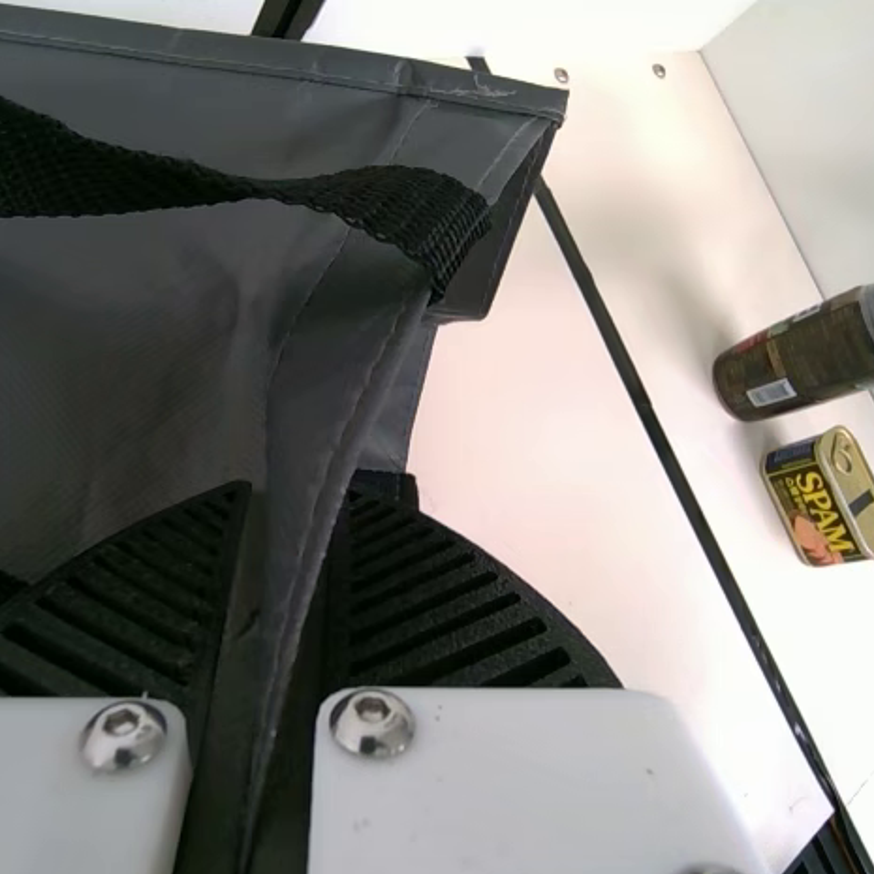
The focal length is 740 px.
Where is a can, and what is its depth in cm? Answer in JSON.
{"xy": [837, 515], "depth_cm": 53.2}
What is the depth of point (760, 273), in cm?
65.4
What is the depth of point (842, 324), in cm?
49.0
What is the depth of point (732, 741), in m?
0.48
